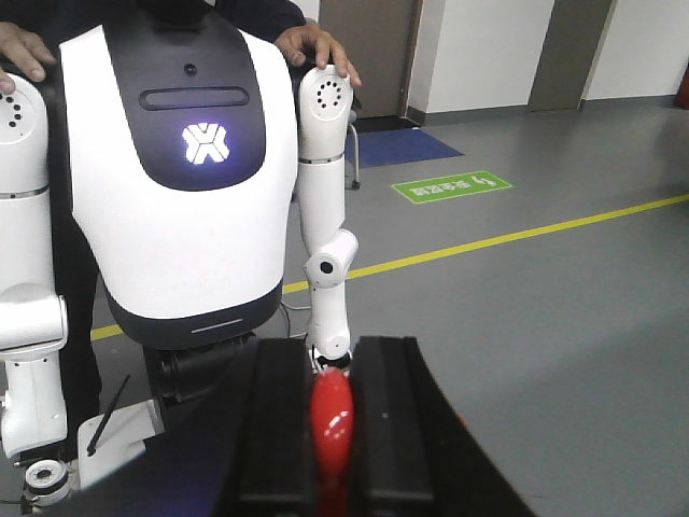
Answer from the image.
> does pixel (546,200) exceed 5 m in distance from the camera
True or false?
False.
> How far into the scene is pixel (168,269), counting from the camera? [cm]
The depth is 69.6 cm.
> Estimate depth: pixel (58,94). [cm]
It's 64.3 cm away.
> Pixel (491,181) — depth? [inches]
Estimated at 136.6 in.
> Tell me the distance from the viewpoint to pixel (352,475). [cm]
Depth: 8.8 cm.
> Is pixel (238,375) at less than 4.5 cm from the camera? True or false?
False.
